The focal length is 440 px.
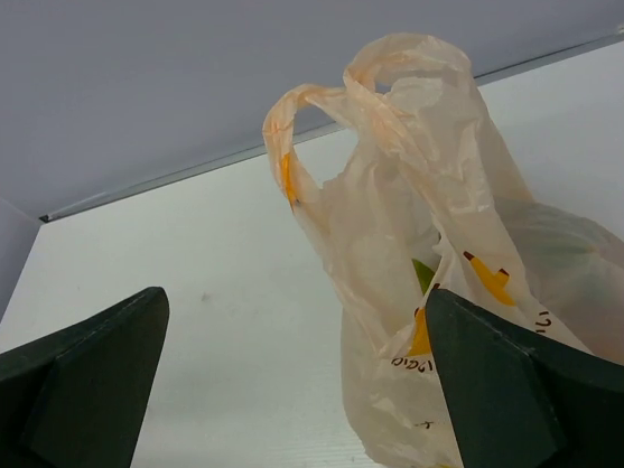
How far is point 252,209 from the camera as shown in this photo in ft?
2.223

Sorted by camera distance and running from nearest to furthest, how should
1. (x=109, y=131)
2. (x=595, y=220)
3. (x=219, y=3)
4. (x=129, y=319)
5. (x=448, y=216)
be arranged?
1. (x=129, y=319)
2. (x=448, y=216)
3. (x=595, y=220)
4. (x=219, y=3)
5. (x=109, y=131)

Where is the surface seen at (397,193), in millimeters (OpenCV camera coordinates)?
(55, -27, 290)

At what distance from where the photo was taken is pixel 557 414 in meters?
0.075

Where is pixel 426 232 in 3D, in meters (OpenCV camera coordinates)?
(0.074, -0.001, 0.291)

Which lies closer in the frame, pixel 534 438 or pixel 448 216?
pixel 534 438

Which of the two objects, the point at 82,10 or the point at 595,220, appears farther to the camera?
the point at 82,10

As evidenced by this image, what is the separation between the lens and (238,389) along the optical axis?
52.7 centimetres

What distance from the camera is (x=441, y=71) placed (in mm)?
289

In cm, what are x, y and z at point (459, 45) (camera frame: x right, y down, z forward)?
(20.6, -26.3, 61.9)

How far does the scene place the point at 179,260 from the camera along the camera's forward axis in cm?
68.5

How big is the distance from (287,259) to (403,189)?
330mm

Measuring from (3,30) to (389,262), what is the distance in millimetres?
642

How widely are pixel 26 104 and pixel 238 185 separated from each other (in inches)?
14.82

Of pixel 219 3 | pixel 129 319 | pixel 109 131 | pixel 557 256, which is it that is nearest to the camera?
pixel 129 319

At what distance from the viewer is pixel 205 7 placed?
1.860 ft

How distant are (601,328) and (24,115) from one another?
33.54 inches

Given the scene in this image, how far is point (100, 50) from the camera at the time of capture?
0.622m

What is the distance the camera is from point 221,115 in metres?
0.732

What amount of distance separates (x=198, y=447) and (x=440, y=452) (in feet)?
0.990

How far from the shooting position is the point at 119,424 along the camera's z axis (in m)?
0.107

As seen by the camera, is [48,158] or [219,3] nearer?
[219,3]

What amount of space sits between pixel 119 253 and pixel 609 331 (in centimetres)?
70.3
